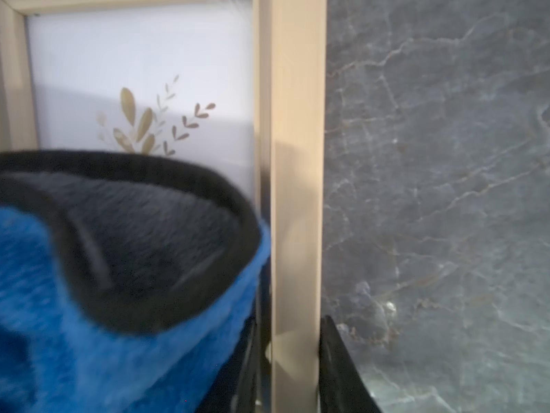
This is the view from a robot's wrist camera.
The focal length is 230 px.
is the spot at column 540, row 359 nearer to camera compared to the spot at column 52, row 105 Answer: Yes
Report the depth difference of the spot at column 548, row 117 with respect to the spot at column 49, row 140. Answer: -1.3 inches
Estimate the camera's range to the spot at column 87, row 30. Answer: 4.0 inches
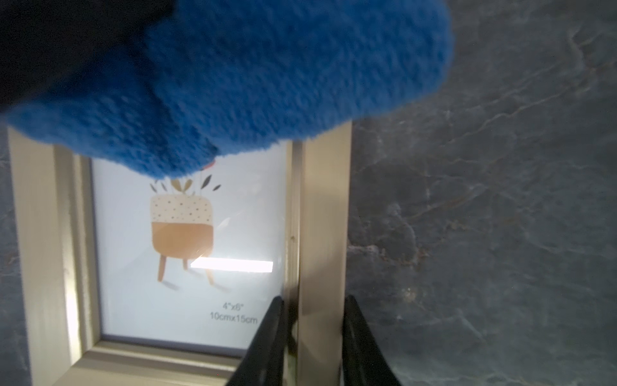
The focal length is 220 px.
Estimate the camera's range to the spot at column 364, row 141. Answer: 3.7 inches
